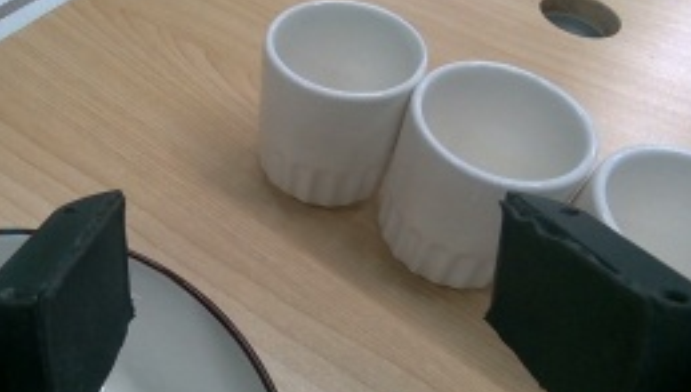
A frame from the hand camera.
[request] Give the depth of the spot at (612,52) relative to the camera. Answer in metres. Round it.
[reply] Approx. 0.37 metres.
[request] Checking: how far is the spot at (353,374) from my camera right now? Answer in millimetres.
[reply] Approx. 212 millimetres.
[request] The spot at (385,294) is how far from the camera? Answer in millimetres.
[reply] Approx. 236 millimetres.
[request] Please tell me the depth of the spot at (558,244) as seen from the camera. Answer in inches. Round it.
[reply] Approx. 3 inches.
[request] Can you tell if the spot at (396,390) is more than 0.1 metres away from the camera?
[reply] Yep.
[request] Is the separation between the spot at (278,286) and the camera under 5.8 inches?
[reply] Nope.
